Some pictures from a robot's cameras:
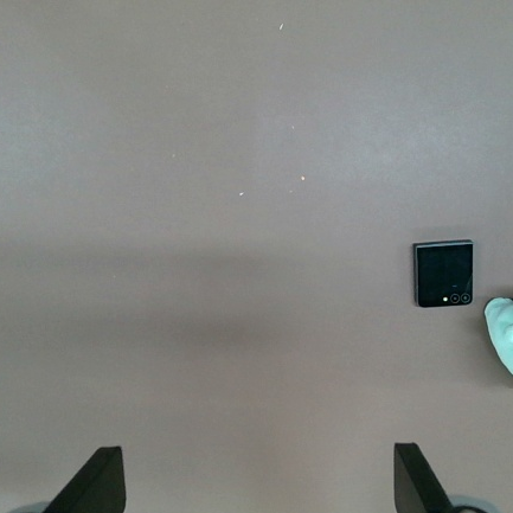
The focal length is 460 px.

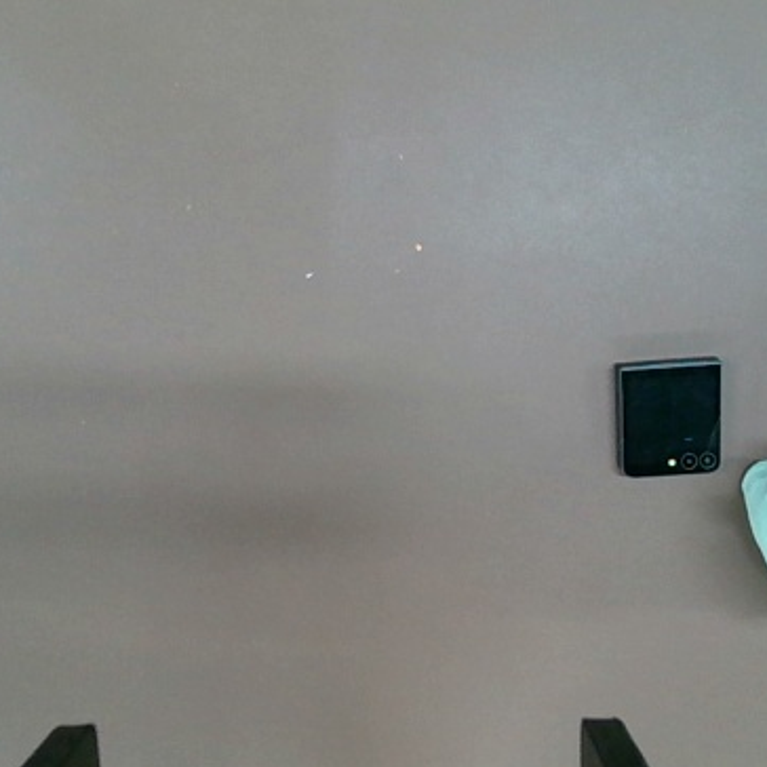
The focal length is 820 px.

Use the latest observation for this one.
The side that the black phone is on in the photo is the right.
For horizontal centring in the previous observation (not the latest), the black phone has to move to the left.
